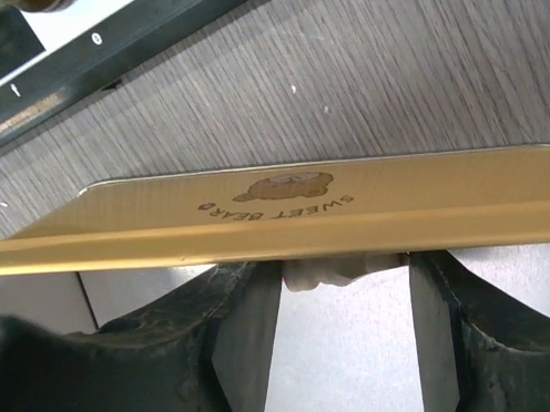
As seen in the photo, which lies farther from the camera: the spot at (503,143) or the spot at (299,226)?
Answer:
the spot at (503,143)
As seen in the photo, which lies farther from the camera: the spot at (447,268) or the spot at (113,366)?
Answer:
the spot at (447,268)
As seen in the photo, which lies farther from the camera: the spot at (160,22) or the spot at (343,337)?
Answer:
the spot at (343,337)
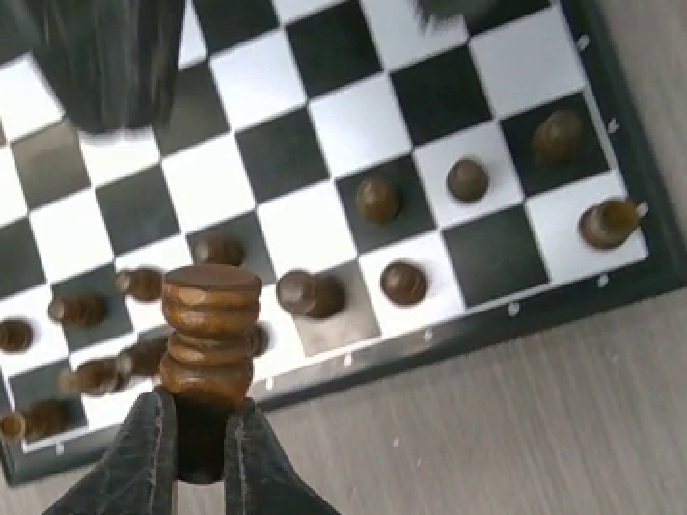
As seen in the photo, which lies farther from the camera: the spot at (311,508) or the spot at (315,259)?
Answer:
the spot at (315,259)
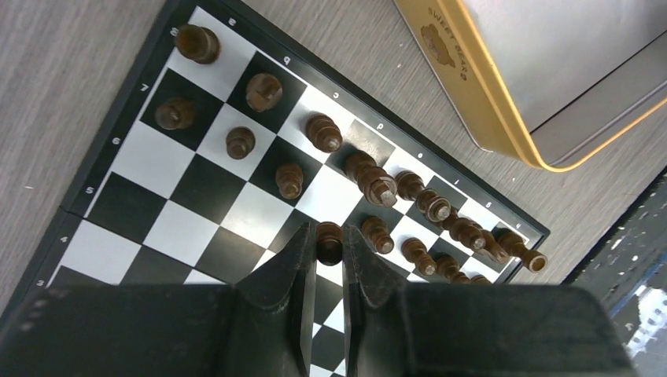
As seen in the photo, which lies farther from the camera: the spot at (646,225) or the spot at (502,139)?
Answer:
the spot at (646,225)
